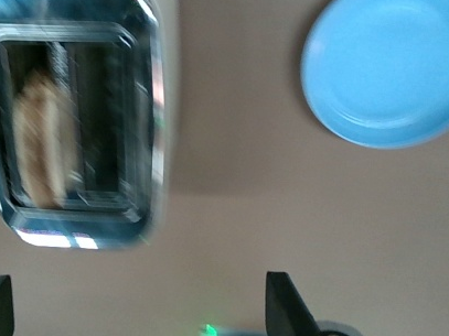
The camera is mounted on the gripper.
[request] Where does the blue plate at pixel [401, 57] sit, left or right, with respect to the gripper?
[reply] right
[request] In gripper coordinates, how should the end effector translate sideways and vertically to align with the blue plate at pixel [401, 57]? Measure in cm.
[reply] 26.5 centimetres right; 10.4 centimetres up
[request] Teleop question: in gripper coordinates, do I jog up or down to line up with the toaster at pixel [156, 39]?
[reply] up
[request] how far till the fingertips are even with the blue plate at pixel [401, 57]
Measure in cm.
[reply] approximately 31.5 centimetres
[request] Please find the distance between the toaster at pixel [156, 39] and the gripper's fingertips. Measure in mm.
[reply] approximately 194 millimetres
